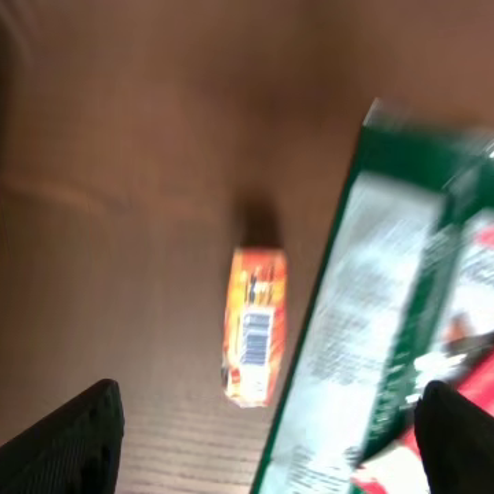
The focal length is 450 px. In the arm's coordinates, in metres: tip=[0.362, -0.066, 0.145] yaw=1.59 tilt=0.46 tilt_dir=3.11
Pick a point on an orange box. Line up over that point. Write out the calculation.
Orange box: pixel (254, 340)
Where the gripper would land: (257, 319)
Offset right in the picture ≈ 0.000 m
Offset up in the picture ≈ -0.010 m
Picture right, in the arm's axes = (cos(yaw), sin(yaw)) = (cos(1.59), sin(1.59)) = (-0.019, 1.000)
Picture up, in the arm's axes = (-sin(yaw), cos(yaw)) = (-1.000, -0.019)
Move = offset right × picture right + offset up × picture up = 0.000 × (-0.019, 1.000) + (-0.010) × (-1.000, -0.019) = (0.010, 0.000) m
New position = tip + move = (0.362, -0.066) + (0.010, 0.000) = (0.372, -0.066) m
Length of the move = √(0.010² + 0.000²) = 0.010 m
Lined up already (within 0.02 m)? 0.010 < 0.02, so yes
